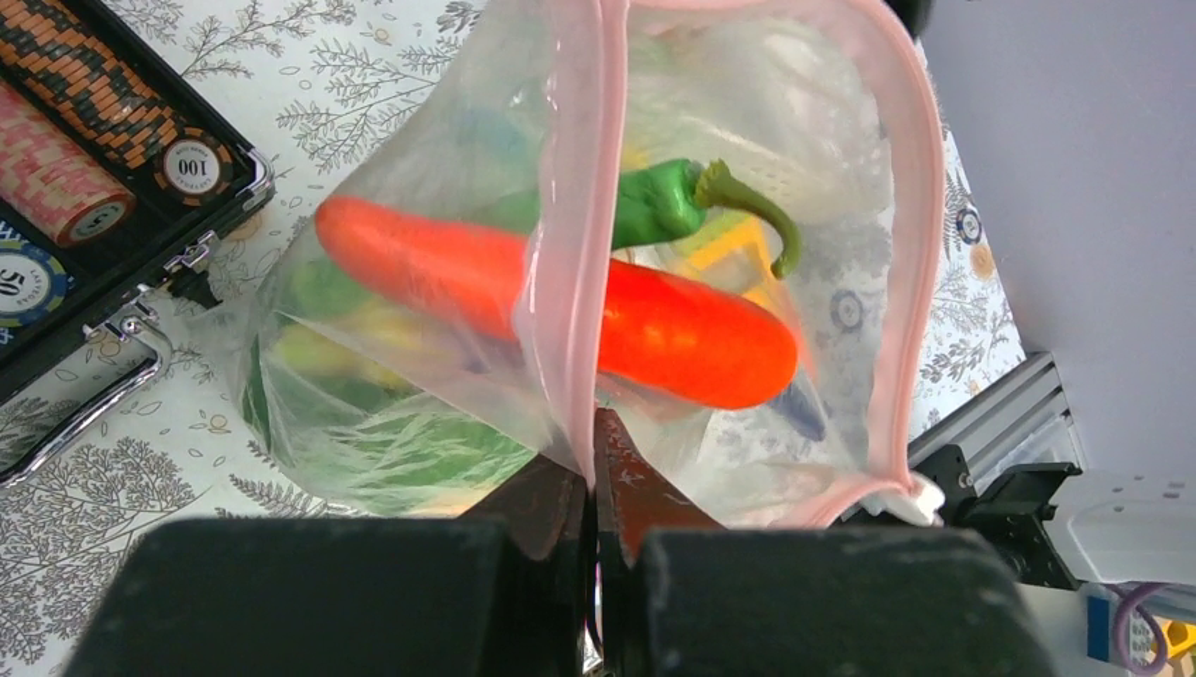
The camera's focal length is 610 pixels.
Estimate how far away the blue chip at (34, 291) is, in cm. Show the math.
Physical span ≈ 3.5 cm
Edge pixels: (34, 246), (34, 322)
Span in the image = 322 - 246 = 76 px
Depth = focal length * physical span / span in the image = 610 * 3.5 / 76 = 28.1 cm
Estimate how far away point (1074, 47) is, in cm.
57.0
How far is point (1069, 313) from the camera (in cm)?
66.1
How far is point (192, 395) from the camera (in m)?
0.323
